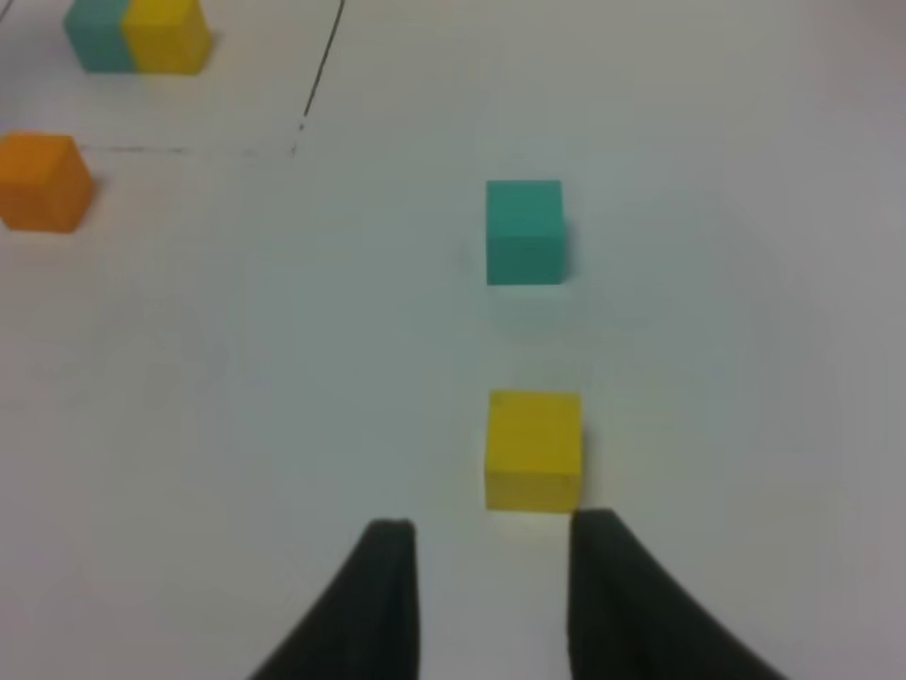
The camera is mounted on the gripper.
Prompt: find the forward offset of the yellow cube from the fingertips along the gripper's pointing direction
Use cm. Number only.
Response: 20.0

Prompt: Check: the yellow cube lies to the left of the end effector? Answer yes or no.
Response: no

